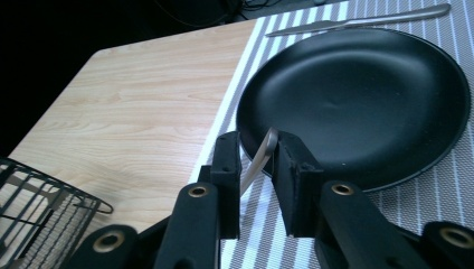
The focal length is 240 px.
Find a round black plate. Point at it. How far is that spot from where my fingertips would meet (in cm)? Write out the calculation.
Where the fingertips would meet: at (255, 148), depth ≈ 11.2 cm
Round black plate: at (362, 90), depth ≈ 25.7 cm
Forward = object depth - fingertip depth = 25.7 - 11.2 = 14.5 cm
Right of the fingertips ≈ 12.5 cm
Down from the fingertips ≈ -5.3 cm
Distance = √(forward² + right² + down²) = √(14.5² + 12.5² + (-5.3)²) = 19.9 cm
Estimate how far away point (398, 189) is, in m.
0.202
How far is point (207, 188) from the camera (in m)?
0.071
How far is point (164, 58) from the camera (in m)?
0.484
